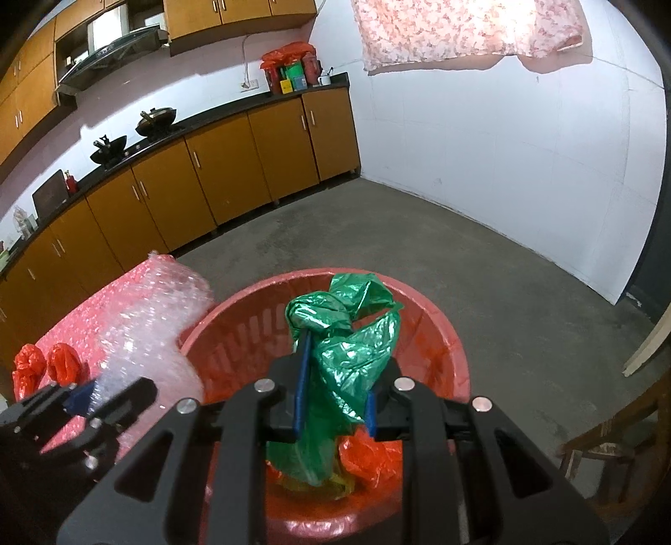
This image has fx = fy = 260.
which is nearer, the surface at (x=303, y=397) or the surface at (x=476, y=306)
the surface at (x=303, y=397)

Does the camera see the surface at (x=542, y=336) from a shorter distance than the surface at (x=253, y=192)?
yes

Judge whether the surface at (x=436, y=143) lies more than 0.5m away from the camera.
yes

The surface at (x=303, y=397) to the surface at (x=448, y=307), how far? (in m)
roughly 0.855m

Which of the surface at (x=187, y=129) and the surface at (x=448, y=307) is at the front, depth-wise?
the surface at (x=448, y=307)

